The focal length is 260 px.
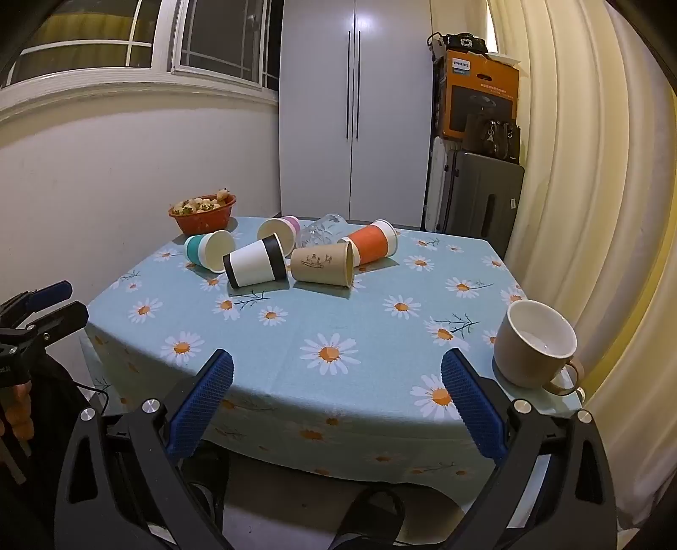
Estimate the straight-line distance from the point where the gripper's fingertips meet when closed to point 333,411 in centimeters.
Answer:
13.2

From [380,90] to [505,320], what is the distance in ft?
5.383

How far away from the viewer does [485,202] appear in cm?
107.1

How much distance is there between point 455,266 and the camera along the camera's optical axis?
474 mm

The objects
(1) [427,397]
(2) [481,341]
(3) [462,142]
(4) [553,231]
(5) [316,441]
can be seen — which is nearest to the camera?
(1) [427,397]

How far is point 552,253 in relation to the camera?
32.01 inches

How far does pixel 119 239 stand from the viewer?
61.0 cm

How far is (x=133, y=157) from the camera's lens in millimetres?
585

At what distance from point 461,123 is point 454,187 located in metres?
0.397

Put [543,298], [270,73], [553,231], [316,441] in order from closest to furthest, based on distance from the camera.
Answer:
[316,441] → [553,231] → [543,298] → [270,73]

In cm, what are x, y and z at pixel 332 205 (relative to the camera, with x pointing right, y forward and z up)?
(-2.0, 178.4, 53.2)

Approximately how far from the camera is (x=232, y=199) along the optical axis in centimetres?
62.3

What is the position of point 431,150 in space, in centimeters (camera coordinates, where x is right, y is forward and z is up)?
(62.2, 145.5, 84.7)

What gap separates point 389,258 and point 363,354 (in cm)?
25.2

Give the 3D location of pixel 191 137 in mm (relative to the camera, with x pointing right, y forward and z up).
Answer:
(-601, 840, 599)

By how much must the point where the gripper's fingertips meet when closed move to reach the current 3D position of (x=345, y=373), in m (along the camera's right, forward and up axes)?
(0.010, 0.136, -0.061)

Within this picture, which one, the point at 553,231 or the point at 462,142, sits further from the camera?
the point at 462,142

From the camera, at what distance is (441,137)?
1274 millimetres

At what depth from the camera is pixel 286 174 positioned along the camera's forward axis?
5.637 feet

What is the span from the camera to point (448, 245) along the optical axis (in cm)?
55.8

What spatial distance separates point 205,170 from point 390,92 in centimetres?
120.3

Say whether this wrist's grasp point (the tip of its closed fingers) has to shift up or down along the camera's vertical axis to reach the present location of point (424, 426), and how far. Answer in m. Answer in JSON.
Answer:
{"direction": "down", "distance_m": 0.102}

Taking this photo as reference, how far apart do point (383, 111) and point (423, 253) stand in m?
1.334

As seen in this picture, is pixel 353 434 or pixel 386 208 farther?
pixel 386 208

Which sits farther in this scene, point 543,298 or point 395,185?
point 395,185

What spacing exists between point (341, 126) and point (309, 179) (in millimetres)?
433

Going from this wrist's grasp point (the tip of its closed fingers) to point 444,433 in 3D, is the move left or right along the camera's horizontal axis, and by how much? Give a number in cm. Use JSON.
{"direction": "right", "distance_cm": 10.7}
